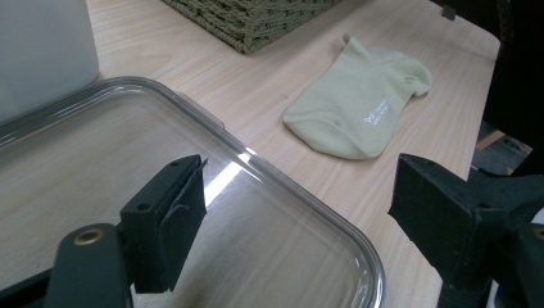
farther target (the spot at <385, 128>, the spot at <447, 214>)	spot at <385, 128>
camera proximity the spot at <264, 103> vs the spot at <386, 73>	spot at <264, 103>
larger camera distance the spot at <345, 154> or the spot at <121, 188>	spot at <345, 154>
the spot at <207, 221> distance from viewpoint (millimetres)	145
